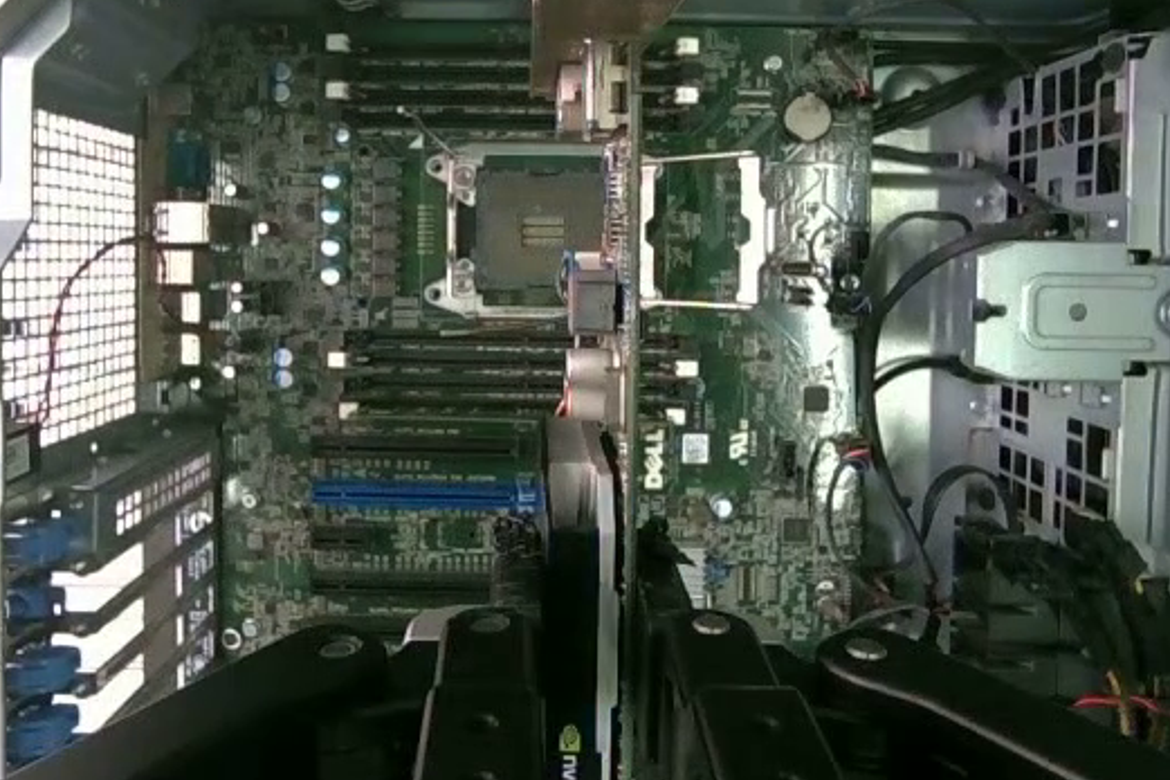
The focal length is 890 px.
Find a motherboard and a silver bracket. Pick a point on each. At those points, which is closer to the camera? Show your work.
Motherboard: pixel (369, 297), depth ≈ 38.9 cm
Silver bracket: pixel (1067, 311), depth ≈ 30.6 cm
Depths: 30.6 < 38.9
Answer: silver bracket
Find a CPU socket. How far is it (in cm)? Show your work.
Position in the image: (524, 198)
Edges: (513, 318), (516, 145)
Size in the image = √((516 − 513)² + (318 − 145)²) = 173 px
Real size ≈ 7.5 cm
Distance = focal length × real size / size in the image = 890 × 7.5 / 173 = 38.6 cm
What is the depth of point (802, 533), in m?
0.387
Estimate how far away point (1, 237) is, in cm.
25.0
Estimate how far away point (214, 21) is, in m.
0.378
